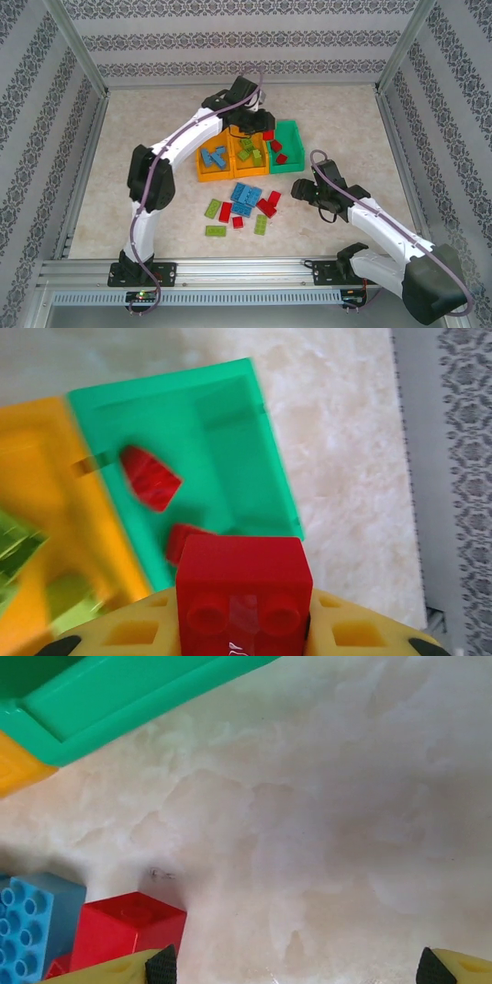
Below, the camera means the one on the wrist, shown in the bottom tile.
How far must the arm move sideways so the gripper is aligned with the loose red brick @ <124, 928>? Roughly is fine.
68 mm to the left

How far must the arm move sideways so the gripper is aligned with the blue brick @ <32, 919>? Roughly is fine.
131 mm to the left

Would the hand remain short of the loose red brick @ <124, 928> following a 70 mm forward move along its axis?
nope

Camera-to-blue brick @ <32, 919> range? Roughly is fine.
179 mm

